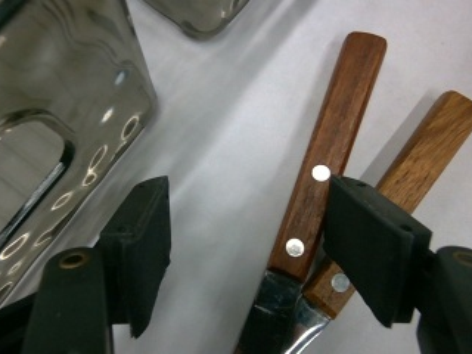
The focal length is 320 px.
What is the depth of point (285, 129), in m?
0.126
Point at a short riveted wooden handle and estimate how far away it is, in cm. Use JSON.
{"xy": [356, 71], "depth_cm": 12.0}
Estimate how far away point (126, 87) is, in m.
0.093
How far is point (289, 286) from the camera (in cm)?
10.4
